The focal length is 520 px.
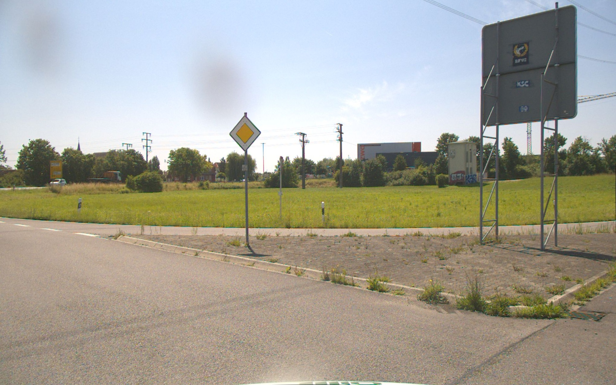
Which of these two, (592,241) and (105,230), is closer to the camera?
(592,241)

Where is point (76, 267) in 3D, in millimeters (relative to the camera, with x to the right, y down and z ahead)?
(-4487, 1404, 9840)

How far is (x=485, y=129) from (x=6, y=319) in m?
10.7

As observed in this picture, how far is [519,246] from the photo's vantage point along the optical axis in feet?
39.8

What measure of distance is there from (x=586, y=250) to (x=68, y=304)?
33.8 ft

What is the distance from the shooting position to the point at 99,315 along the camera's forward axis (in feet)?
21.0

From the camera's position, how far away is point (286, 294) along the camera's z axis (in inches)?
295

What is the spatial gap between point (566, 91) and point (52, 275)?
38.2ft

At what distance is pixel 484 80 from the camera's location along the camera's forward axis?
13712 millimetres

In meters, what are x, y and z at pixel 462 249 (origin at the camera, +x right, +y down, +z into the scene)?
(3.28, 1.26, 11.37)

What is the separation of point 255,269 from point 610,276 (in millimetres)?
6019

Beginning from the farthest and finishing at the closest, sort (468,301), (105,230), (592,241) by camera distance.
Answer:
(105,230), (592,241), (468,301)

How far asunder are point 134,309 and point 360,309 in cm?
289

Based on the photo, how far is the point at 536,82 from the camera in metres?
12.8

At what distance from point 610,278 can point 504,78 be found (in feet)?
21.1

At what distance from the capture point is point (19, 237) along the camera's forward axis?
1507 cm

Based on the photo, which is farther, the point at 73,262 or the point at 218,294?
the point at 73,262

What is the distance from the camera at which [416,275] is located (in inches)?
339

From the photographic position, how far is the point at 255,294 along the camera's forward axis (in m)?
7.50

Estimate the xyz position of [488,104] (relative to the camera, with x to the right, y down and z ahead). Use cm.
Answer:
(462, -213, 1362)

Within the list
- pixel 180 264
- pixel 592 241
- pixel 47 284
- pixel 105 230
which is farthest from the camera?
pixel 105 230

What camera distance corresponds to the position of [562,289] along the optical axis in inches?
286

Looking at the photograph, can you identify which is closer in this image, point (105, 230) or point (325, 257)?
point (325, 257)
